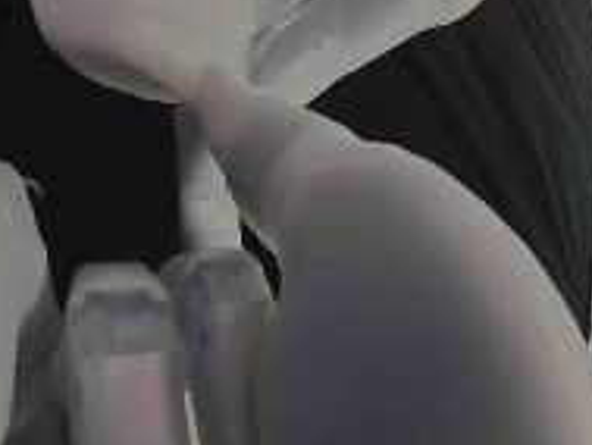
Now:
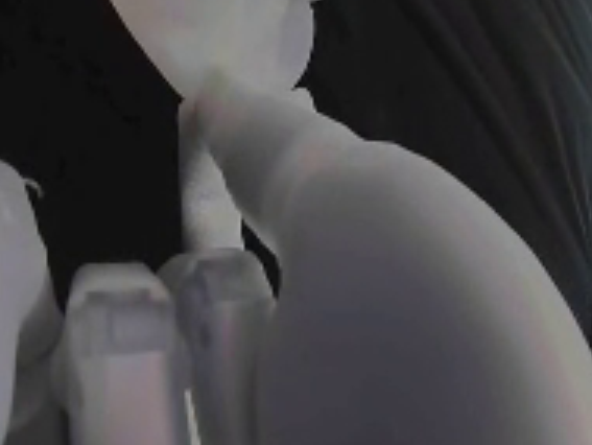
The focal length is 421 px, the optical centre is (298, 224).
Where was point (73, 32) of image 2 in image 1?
[58, 71]
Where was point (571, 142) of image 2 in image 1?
[560, 180]
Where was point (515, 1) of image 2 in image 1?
[505, 39]
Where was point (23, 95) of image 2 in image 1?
[7, 133]
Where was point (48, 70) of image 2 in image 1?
[32, 109]
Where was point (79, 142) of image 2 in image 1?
[62, 183]
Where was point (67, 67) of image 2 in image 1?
[51, 106]
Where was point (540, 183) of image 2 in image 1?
[528, 222]
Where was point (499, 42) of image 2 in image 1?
[489, 81]
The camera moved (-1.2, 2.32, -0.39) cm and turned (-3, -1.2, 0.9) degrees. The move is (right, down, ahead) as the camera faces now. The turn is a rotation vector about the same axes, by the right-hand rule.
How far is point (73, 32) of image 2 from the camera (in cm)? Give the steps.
Same point in image 1: (58, 71)
Lens distortion: too large to triangulate
Depth by eye: about 53.5 cm
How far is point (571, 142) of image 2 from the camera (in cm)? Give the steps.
Same point in image 1: (560, 180)
Lens distortion: too large to triangulate
Depth by eye: about 134.7 cm
